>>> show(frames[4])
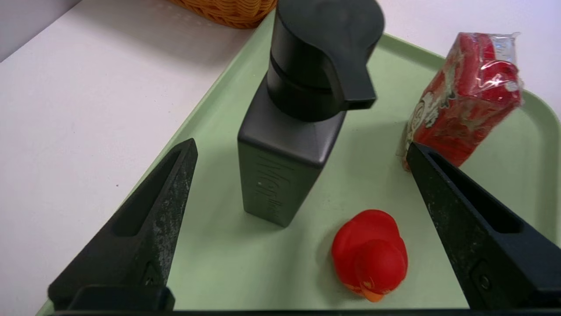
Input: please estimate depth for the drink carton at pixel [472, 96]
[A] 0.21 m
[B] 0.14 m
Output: B
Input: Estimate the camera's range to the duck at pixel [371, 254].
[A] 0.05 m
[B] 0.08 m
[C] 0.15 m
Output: C
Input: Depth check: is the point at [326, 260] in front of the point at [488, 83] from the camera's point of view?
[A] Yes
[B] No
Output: B
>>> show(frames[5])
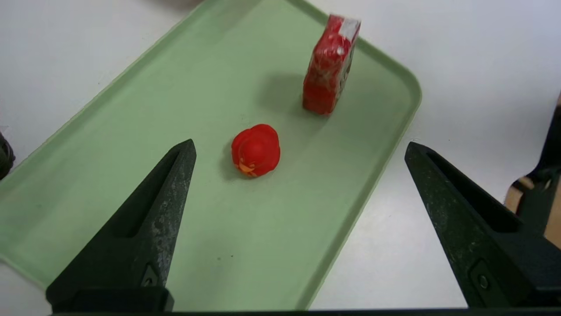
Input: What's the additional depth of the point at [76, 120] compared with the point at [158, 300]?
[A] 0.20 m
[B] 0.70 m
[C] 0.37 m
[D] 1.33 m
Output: A
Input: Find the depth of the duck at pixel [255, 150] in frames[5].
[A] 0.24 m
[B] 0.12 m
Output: A
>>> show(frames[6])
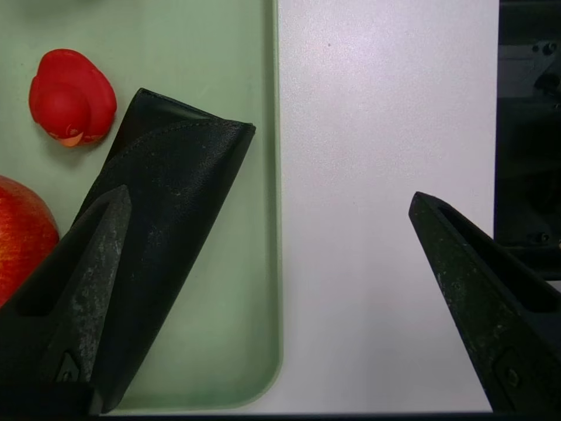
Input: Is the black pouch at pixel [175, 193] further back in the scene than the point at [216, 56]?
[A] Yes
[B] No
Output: B
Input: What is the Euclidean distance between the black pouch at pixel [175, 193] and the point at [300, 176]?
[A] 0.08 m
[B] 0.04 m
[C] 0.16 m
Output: A
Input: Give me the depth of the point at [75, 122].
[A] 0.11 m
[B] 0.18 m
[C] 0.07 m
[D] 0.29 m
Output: B
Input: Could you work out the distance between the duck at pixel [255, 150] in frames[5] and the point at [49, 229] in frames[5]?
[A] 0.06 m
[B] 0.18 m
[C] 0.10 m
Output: B
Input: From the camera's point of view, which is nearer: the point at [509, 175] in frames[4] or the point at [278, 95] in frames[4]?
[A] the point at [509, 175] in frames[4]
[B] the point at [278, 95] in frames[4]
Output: B
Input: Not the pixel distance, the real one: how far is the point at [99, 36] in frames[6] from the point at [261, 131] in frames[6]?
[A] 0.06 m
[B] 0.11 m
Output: B
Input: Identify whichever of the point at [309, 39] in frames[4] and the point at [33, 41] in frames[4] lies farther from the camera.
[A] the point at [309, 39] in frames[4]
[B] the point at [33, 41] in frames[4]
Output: B
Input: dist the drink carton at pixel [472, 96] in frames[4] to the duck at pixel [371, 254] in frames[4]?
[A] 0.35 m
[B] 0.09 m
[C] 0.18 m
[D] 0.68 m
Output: B
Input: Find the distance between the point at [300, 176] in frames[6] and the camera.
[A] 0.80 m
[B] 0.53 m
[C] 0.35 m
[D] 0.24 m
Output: D
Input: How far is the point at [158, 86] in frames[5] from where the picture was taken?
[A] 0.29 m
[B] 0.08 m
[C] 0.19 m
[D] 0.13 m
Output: A
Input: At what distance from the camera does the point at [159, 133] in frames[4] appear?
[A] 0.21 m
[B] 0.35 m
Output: A
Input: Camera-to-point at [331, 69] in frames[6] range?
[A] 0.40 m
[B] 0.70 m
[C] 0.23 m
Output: C
